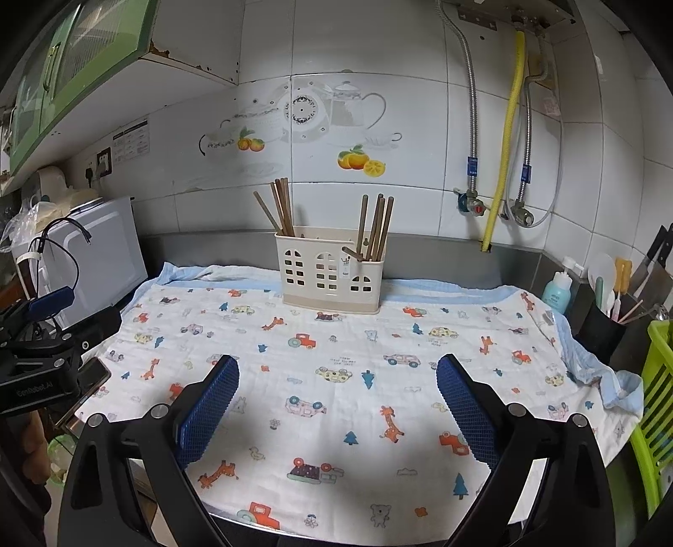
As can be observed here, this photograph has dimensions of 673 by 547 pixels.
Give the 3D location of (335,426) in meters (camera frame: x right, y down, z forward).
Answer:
(0.000, 0.168, 0.280)

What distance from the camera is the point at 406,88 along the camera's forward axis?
0.405 meters

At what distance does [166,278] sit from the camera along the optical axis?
0.591m

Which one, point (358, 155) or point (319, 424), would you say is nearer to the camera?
point (319, 424)

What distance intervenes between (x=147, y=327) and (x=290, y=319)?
304 millimetres

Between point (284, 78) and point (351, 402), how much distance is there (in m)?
0.615

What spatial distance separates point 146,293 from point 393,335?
0.592 m

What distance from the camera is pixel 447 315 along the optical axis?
47.6cm

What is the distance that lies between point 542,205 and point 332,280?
1.830 feet

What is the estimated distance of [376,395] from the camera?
320 millimetres

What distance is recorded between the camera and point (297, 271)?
471 millimetres

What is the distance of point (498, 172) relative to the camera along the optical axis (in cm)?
45.8

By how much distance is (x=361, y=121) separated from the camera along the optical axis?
1.484 ft

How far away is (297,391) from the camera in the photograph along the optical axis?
1.075ft

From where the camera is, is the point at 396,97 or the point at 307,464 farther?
the point at 396,97

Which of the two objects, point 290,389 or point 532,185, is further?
point 532,185

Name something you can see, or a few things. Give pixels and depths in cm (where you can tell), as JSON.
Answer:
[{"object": "white microwave", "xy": [84, 261]}, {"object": "blue bottle", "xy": [557, 290], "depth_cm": 39.6}, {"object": "printed cloth", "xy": [337, 379], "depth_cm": 34.6}, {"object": "cream plastic utensil holder", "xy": [330, 274], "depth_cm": 45.6}, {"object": "green rack", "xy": [661, 404]}]

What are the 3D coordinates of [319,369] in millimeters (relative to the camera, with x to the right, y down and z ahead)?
(-24, 121, 365)
